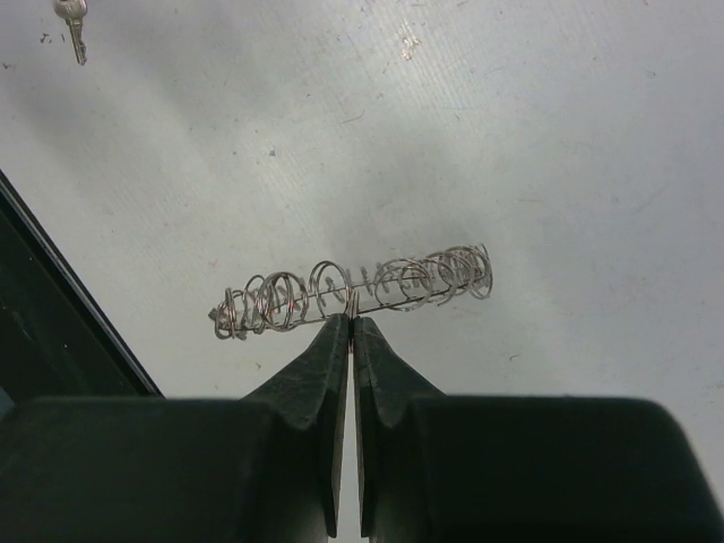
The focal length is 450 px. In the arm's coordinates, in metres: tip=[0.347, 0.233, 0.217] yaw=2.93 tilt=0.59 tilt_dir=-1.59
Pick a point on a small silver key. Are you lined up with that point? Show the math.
Small silver key: at (74, 19)
Going straight down, the gripper lands at: (388, 216)
Error right in the picture ≈ -0.244 m
Error up in the picture ≈ 0.145 m
Picture right, in the arm's axes = (cos(yaw), sin(yaw)) = (cos(2.93), sin(2.93)) = (-0.978, 0.210)
Picture up, in the arm's axes = (-sin(yaw), cos(yaw)) = (-0.210, -0.978)
Move = error right × picture right + error up × picture up = -0.244 × (-0.978, 0.210) + 0.145 × (-0.210, -0.978) = (0.208, -0.193) m
Target = tip + move = (0.347, 0.233) + (0.208, -0.193) = (0.555, 0.040) m
Length of the move = √(0.208² + (-0.193)²) = 0.284 m
Lined up (within 0.02 m)? 0.284 ≥ 0.02, so no
